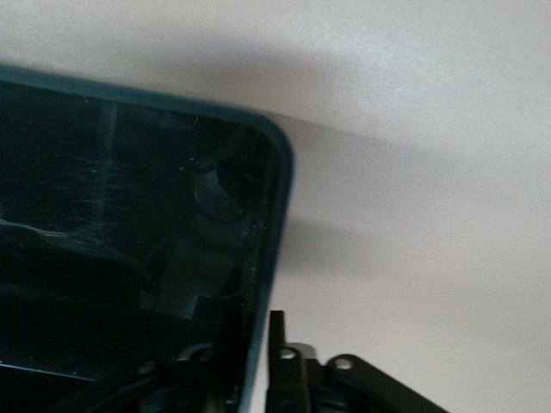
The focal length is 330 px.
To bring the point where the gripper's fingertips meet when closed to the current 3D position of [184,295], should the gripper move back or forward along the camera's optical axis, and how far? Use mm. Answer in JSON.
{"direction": "forward", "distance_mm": 53}

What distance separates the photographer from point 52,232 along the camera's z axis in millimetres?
207

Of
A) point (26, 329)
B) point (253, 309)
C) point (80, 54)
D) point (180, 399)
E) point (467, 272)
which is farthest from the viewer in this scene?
point (26, 329)

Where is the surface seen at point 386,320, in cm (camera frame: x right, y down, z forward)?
(7.3, 7.6, 22.4)

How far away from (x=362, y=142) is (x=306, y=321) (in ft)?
0.413

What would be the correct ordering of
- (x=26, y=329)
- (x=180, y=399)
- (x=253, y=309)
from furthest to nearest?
(x=26, y=329) > (x=253, y=309) > (x=180, y=399)

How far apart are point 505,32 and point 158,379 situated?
0.212 metres

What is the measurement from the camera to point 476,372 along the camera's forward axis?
9.27 inches

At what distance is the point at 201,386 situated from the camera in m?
0.095

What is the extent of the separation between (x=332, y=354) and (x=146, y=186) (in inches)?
6.78

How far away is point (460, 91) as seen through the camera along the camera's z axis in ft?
0.560

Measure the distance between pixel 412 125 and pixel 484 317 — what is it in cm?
14.0

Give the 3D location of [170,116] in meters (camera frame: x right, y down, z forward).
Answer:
(-0.058, -0.050, 0.180)

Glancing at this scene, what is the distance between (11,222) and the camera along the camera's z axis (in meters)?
0.204

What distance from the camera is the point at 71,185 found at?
0.194 metres

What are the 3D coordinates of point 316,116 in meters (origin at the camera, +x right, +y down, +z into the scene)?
(0.021, -0.049, 0.180)

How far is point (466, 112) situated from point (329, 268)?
11.7cm

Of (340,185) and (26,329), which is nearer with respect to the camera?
(340,185)

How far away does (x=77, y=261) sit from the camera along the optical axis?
21.4 centimetres

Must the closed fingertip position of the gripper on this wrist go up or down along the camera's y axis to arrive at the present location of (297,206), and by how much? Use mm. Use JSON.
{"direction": "up", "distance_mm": 60}

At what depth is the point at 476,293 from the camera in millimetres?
212

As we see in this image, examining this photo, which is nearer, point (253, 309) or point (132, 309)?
point (253, 309)

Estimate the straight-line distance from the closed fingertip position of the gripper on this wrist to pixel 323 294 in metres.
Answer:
0.069

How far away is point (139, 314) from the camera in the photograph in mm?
224

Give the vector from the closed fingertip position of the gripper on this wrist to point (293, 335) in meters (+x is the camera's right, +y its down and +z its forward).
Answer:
(0.022, 0.031, 0.071)

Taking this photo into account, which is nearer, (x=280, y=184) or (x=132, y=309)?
(x=280, y=184)

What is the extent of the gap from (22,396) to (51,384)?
1.9 centimetres
